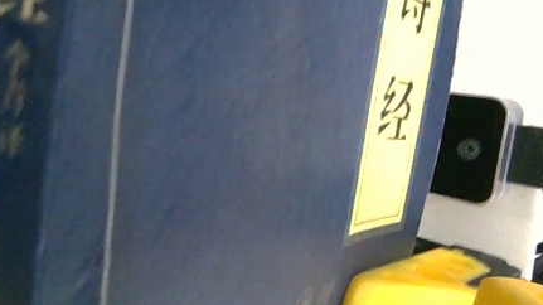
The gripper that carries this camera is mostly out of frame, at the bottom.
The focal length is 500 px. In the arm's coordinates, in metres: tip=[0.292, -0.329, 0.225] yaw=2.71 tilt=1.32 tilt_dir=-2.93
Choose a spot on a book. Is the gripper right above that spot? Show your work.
Book: pixel (226, 23)
Going straight down, the gripper lands at: (247, 300)
Offset right in the picture: about -0.033 m
Offset up in the picture: about 0.043 m
Picture right, in the arm's axes = (cos(yaw), sin(yaw)) = (cos(2.71), sin(2.71)) = (-0.908, 0.418)
Picture up, in the arm's axes = (-sin(yaw), cos(yaw)) = (-0.418, -0.908)
Move = offset right * picture right + offset up * picture up = -0.033 * (-0.908, 0.418) + 0.043 * (-0.418, -0.908) = (0.012, -0.053) m
Goal = tip + move = (0.292, -0.329) + (0.012, -0.053) = (0.304, -0.382) m
Distance to move = sqrt(0.012^2 + (-0.053)^2) = 0.054 m
Lined up (within 0.02 m)? 0.054 >= 0.02, so no
